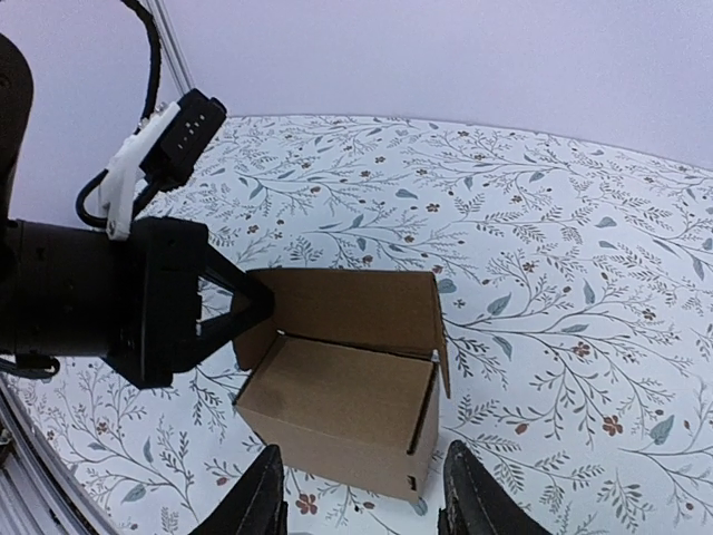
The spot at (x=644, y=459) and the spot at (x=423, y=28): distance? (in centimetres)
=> around 61.1 centimetres
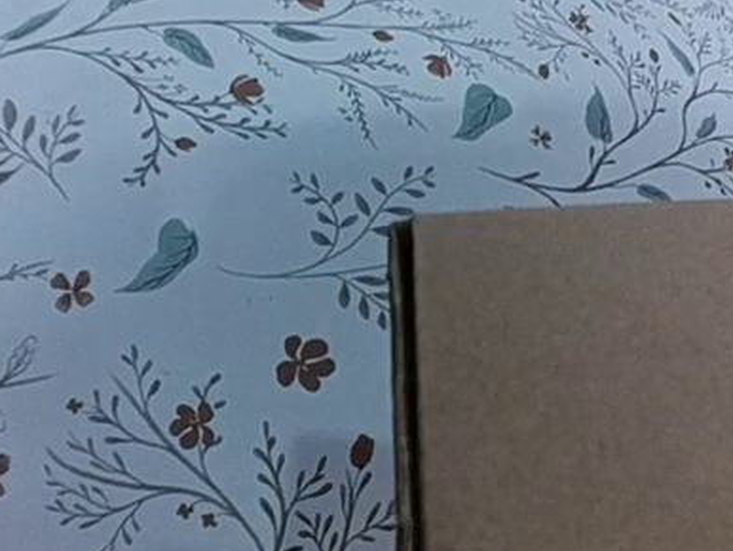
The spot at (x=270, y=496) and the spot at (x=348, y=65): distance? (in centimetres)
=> around 15.0 centimetres
